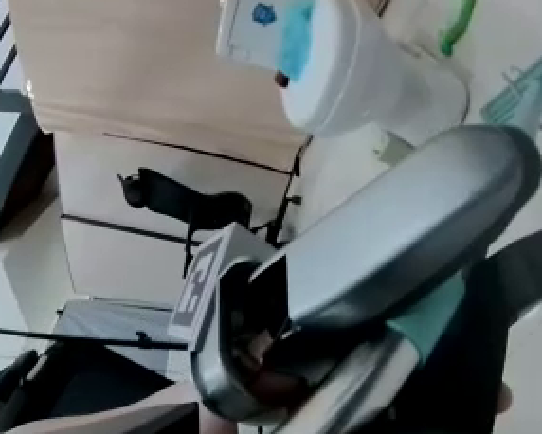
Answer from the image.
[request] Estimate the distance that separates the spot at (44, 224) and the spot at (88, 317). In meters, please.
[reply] Approx. 1.288 m.
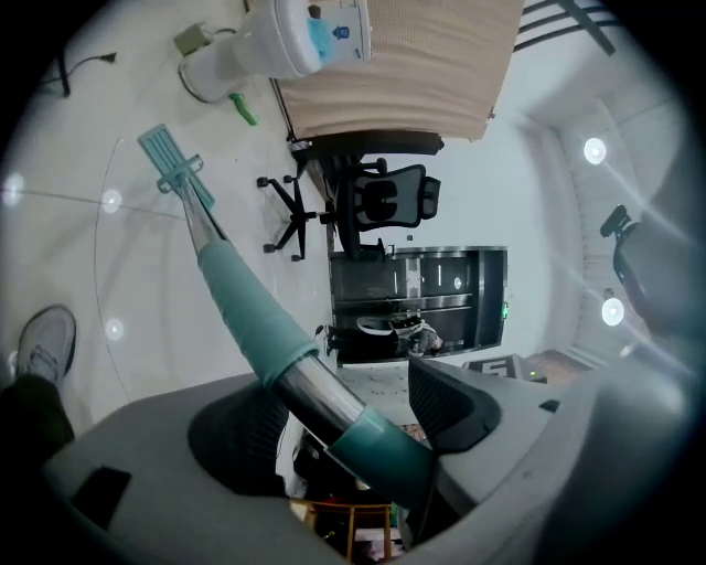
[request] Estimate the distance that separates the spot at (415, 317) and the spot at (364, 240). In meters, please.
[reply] Approx. 1.334 m.
